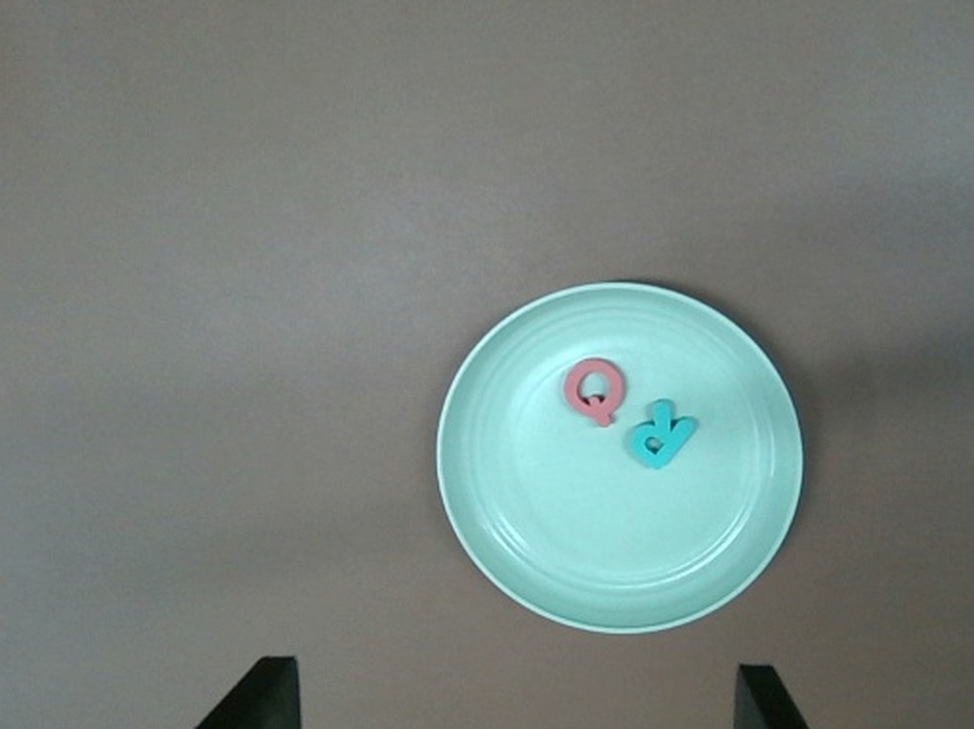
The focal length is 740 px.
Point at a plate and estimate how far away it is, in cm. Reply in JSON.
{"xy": [608, 541], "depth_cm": 43.6}
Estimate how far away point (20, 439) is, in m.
0.478
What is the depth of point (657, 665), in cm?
45.7
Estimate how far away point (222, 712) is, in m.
0.125
